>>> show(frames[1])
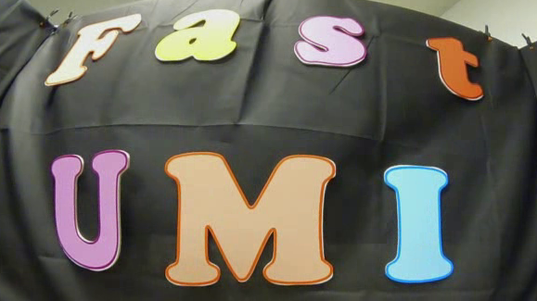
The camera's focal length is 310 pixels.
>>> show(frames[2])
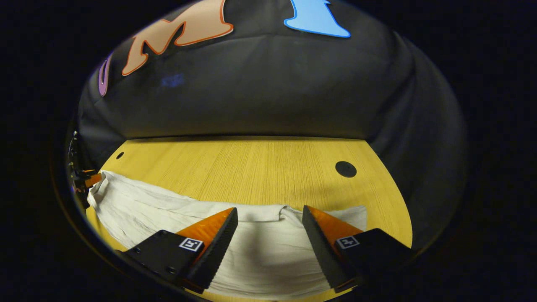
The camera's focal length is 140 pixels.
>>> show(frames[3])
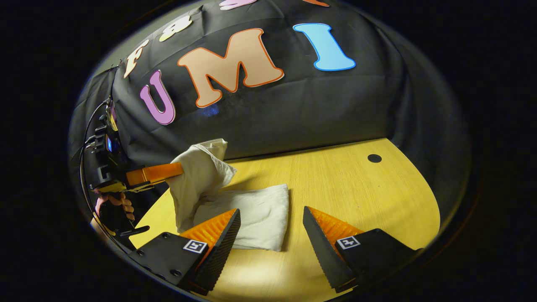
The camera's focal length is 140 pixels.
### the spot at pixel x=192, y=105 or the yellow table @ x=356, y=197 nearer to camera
The yellow table @ x=356, y=197 is in front.

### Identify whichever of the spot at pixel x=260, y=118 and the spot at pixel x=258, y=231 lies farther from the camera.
The spot at pixel x=260, y=118 is deeper.

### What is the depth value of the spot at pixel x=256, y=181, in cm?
Around 49.7 centimetres.

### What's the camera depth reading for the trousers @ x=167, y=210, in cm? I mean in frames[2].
Roughly 18.3 centimetres from the viewpoint.

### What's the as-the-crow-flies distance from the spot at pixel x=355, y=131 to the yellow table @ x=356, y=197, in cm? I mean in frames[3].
I get 32.2 centimetres.

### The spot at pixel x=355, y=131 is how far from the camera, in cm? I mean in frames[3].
46.5 centimetres or so.

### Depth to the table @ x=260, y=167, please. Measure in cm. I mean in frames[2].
Close to 30.3 centimetres.

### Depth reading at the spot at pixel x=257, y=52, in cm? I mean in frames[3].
34.4 centimetres, roughly.

